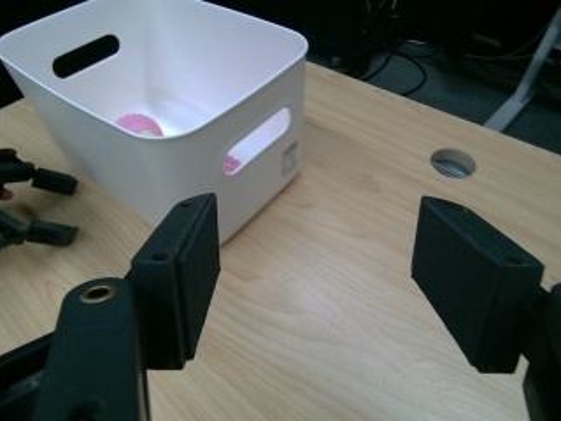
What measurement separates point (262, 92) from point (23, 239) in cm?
25.1

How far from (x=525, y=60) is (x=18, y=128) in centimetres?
202.5

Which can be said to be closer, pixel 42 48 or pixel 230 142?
pixel 230 142

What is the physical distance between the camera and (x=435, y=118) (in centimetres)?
48.8

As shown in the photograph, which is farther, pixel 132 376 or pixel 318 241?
pixel 318 241

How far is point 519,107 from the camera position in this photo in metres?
1.484

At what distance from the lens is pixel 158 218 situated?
344 millimetres

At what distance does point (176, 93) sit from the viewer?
502mm

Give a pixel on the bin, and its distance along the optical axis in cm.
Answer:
(169, 113), 50.8 cm

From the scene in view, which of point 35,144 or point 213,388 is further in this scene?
point 35,144

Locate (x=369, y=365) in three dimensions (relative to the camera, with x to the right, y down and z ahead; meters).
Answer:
(0.068, 0.119, 0.289)

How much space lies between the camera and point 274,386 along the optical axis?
28.3 cm

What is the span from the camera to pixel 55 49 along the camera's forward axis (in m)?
0.398

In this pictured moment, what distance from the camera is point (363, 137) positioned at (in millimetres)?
469

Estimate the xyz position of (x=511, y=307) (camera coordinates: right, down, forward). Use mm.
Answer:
(45, 19, 74)

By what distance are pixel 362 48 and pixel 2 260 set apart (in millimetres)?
1677

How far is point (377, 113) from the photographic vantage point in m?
0.500

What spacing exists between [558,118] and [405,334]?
1622 mm
